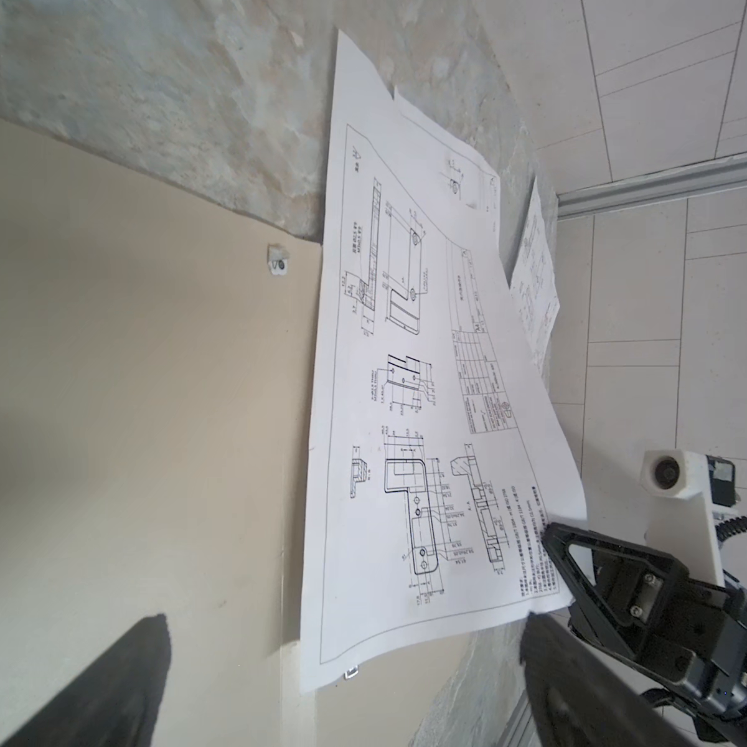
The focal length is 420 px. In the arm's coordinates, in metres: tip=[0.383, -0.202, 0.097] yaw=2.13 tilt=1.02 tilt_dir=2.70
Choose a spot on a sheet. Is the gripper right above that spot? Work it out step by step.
Sheet: pixel (443, 473)
Where the gripper would land: (147, 557)
Gap right in the picture ≈ 0.184 m
Gap up in the picture ≈ 0.004 m
Picture right, in the arm's axes = (cos(yaw), sin(yaw)) = (cos(2.13), sin(2.13)) = (-0.531, 0.848)
Picture up, in the arm's axes = (-sin(yaw), cos(yaw)) = (-0.848, -0.531)
Move = gap right · picture right + gap up · picture up = 0.184 · (-0.531, 0.848) + 0.004 · (-0.848, -0.531) = (-0.101, 0.154) m
Target = tip + move = (0.383, -0.202) + (-0.101, 0.154) = (0.282, -0.048) m
Length of the move = √((-0.101)² + 0.154²) = 0.184 m
Lined up (within 0.02 m)? 0.184 ≥ 0.02, so no
